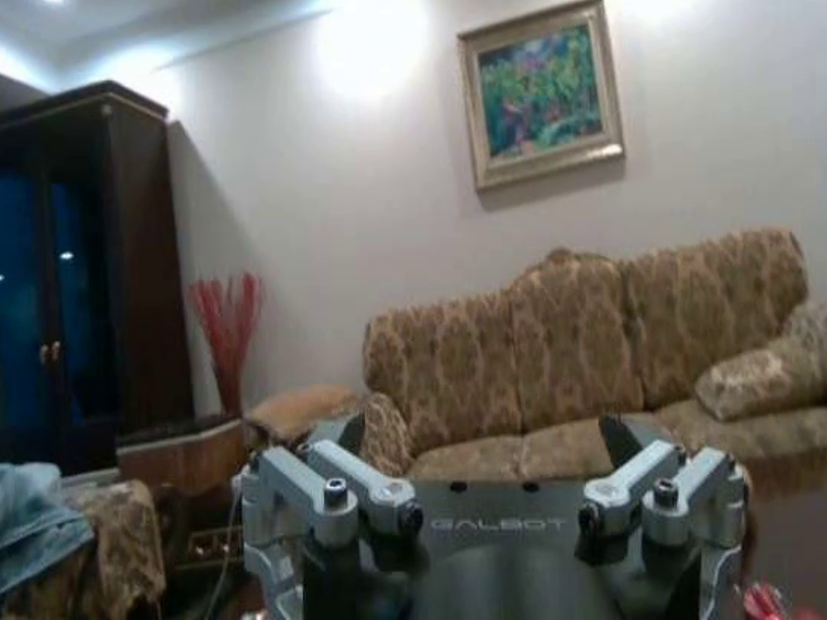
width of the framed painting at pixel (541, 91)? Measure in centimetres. ~78.5 centimetres
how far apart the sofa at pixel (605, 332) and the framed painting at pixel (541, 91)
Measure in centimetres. ~103.9 centimetres
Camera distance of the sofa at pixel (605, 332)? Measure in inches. ~87.9 inches
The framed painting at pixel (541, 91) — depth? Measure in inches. ~104.0 inches
